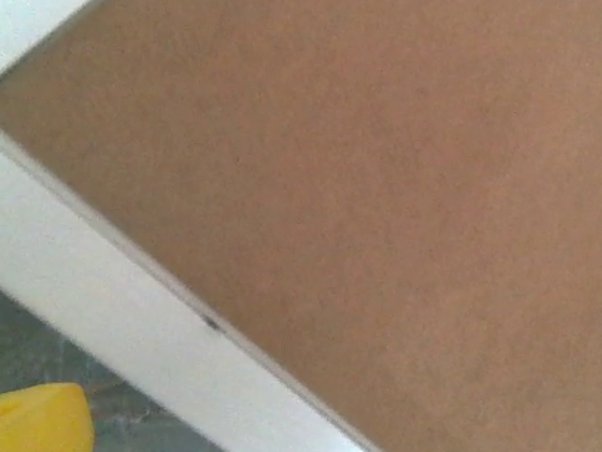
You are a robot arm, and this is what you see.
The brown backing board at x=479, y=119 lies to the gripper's right.
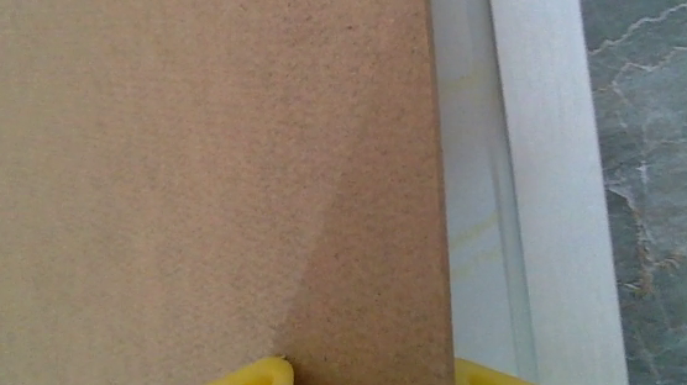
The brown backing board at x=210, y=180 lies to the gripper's left.
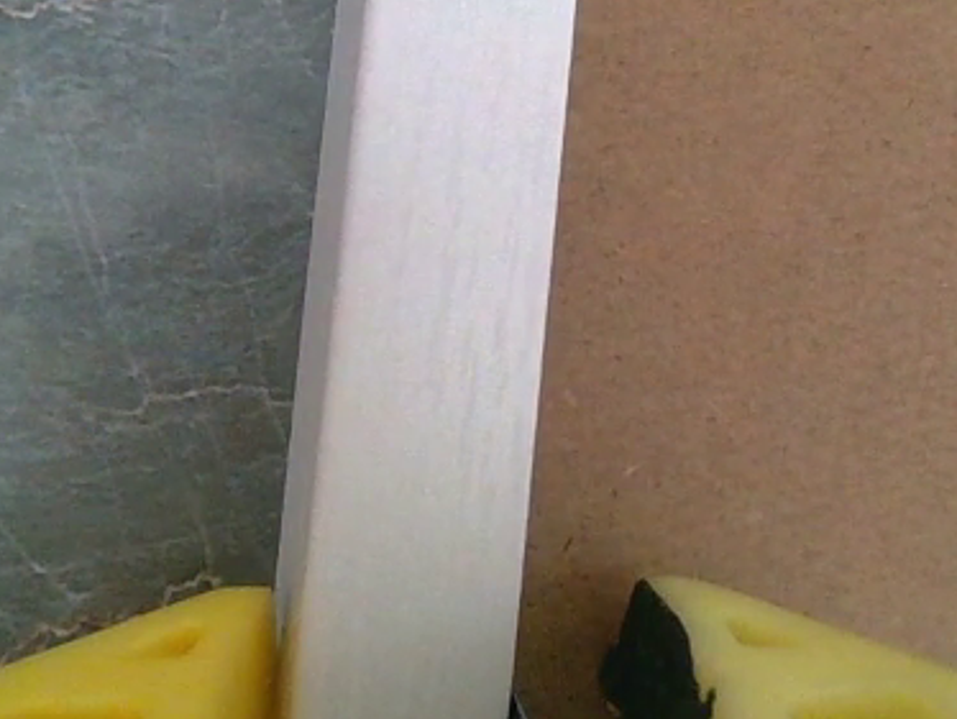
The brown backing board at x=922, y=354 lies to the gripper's right.
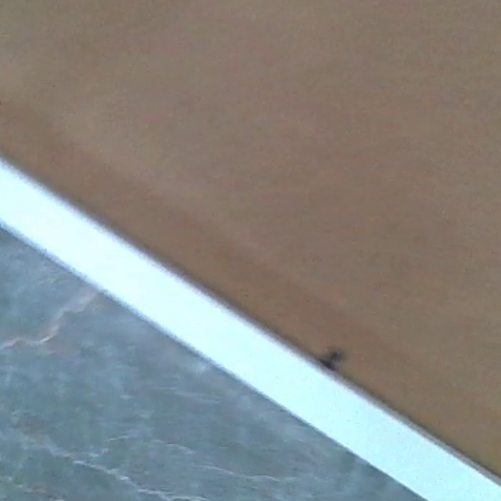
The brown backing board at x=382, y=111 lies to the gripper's right.
